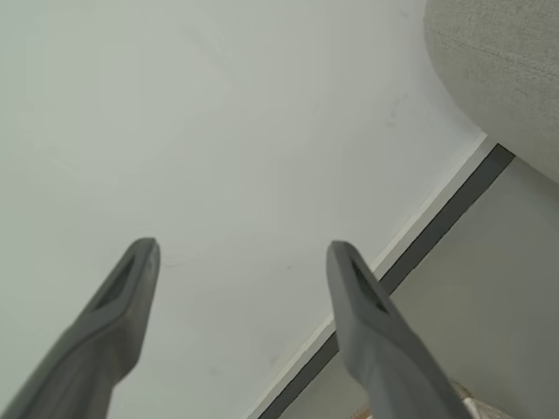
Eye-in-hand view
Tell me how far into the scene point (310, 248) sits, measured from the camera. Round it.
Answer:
~69 centimetres.
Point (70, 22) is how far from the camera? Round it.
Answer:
~47 centimetres.
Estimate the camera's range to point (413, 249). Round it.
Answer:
~72 centimetres.
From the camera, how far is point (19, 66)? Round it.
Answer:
~49 centimetres.
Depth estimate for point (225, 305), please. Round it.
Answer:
~73 centimetres.
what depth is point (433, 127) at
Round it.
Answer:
~62 centimetres.
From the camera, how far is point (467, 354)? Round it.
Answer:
~59 centimetres.
